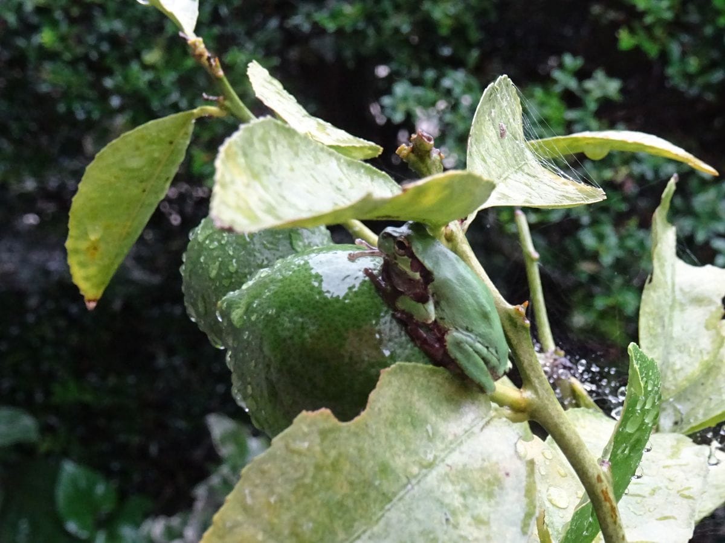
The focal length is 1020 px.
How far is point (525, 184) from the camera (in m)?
0.269
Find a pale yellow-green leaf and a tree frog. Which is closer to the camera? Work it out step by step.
Pale yellow-green leaf: pixel (324, 185), depth ≈ 21.4 cm
Tree frog: pixel (441, 303), depth ≈ 24.4 cm
Compare the depths: 21.4 < 24.4
Closer: pale yellow-green leaf
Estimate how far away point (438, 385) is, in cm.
24.0
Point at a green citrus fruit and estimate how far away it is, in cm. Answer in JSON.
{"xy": [310, 337], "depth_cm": 24.5}
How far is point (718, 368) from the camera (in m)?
0.338
